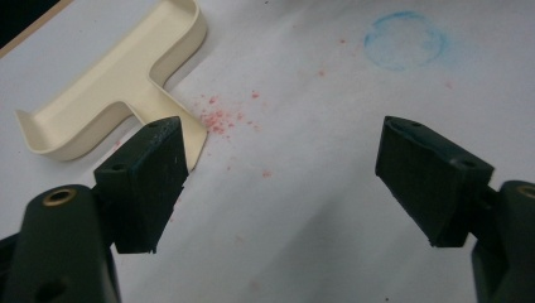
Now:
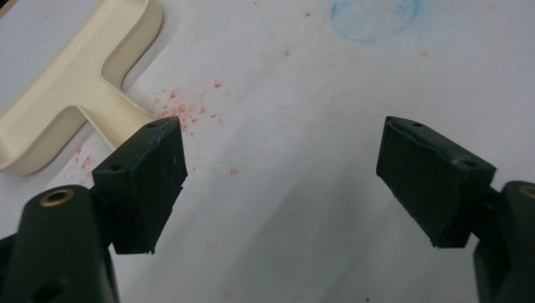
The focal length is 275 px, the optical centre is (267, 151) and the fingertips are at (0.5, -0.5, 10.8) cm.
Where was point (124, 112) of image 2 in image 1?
[165, 112]
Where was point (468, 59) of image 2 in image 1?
[488, 93]
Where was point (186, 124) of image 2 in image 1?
[222, 128]
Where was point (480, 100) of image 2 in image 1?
[497, 129]
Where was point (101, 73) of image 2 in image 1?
[149, 74]
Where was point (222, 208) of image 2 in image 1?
[253, 206]
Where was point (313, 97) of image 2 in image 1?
[344, 114]
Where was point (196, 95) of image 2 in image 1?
[234, 102]
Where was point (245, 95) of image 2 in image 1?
[280, 106]
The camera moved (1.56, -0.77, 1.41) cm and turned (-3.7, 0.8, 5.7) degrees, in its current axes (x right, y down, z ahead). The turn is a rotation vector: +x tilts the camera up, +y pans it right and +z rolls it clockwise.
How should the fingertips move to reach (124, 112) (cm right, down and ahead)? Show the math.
Match in image 1: (165, 112)
Lens distortion: small
With the camera's turn undone = (165, 112) rotated by (3.7, -0.8, -5.7) degrees = (155, 104)
Parallax in x = 155 − 124 = 31 px
Pixels from centre = 155 − 267 = -112 px
Depth = (focal length × move right − pixels from centre × move ahead) / parallax = (275 × 1.56 − (-112) × 1.41) / 31 = (429 − (-157.92)) / 31 = 586.92 / 31 = 18.9 cm
Right of the camera ≈ -10.0 cm
Down from the camera ≈ -2.7 cm
Offset = (right, down, depth) − fingertips = (-10.0, -2.7, 18.9) − (0.5, -0.5, 10.8) = (-10.5, -2.2, 8.1) cm
Between the fingers? no
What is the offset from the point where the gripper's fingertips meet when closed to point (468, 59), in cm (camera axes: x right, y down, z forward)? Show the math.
Match in image 1: (488, 93)
Lens distortion: small
With the camera's turn undone = (488, 93) rotated by (3.7, -0.8, -5.7) degrees = (478, 53)
Parallax in x = 478 − 468 = 10 px
Pixels from centre = 478 − 267 = 211 px
Depth = (focal length × move right − pixels from centre × move ahead) / parallax = (275 × 1.56 − 211 × 1.41) / 10 = (429 − 297.51) / 10 = 131.49 / 10 = 13.1 cm
Right of the camera = (x − centre x) × depth / focal length = (468 − 267) × 13.1 / 275 = 9.6 cm
Down from the camera = (y − centre y) × depth / focal length = (59 − 151) × 13.1 / 275 = -4.4 cm
Offset = (right, down, depth) − fingertips = (9.6, -4.4, 13.1) − (0.5, -0.5, 10.8) = (9.1, -3.9, 2.3) cm
Between the fingers? no
